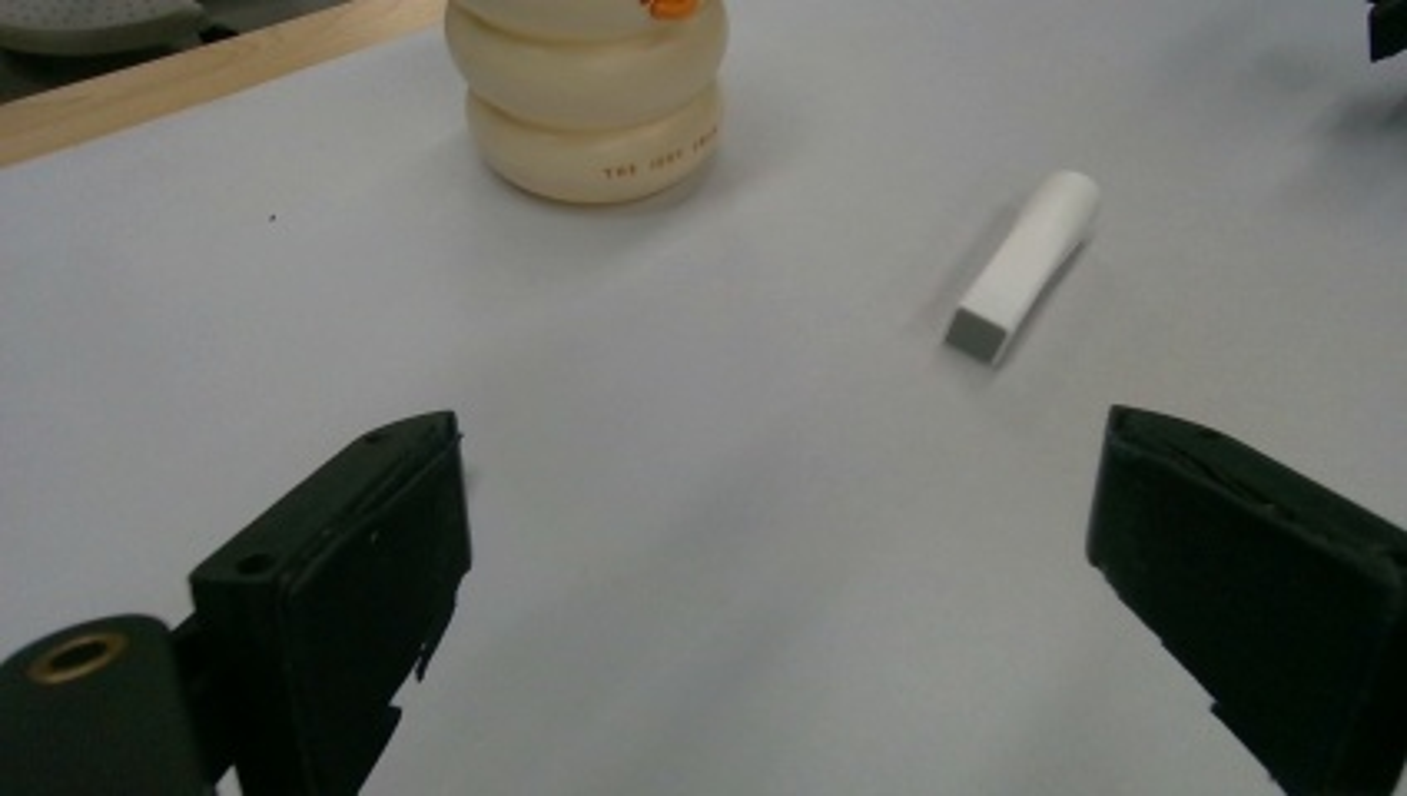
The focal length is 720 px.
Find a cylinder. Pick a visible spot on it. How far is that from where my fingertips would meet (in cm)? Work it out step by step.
Where the fingertips would meet: at (765, 445), depth ≈ 11.4 cm
Cylinder: at (1027, 266), depth ≈ 24.3 cm
Forward = object depth - fingertip depth = 24.3 - 11.4 = 12.9 cm
Right of the fingertips ≈ 10.0 cm
Down from the fingertips ≈ -5.2 cm
Total distance = √(forward² + right² + down²) = √(12.9² + 10.0² + (-5.2)²) = 17.1 cm
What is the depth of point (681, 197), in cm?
29.1
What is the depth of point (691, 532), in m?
0.202
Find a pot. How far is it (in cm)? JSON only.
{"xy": [585, 94], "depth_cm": 23.9}
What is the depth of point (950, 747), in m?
0.171
